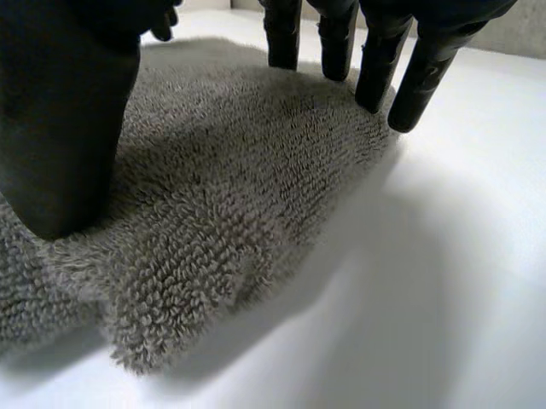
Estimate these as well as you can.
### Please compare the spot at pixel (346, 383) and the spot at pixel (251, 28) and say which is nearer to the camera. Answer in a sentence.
The closer one is the spot at pixel (346, 383).

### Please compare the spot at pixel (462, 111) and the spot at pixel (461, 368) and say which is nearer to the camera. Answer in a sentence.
The closer one is the spot at pixel (461, 368).

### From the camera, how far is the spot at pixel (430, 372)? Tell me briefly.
Approximately 10.7 centimetres.

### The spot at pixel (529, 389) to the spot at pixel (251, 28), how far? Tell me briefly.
69.7 centimetres or so.

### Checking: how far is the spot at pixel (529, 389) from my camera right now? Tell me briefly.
About 10.6 centimetres.

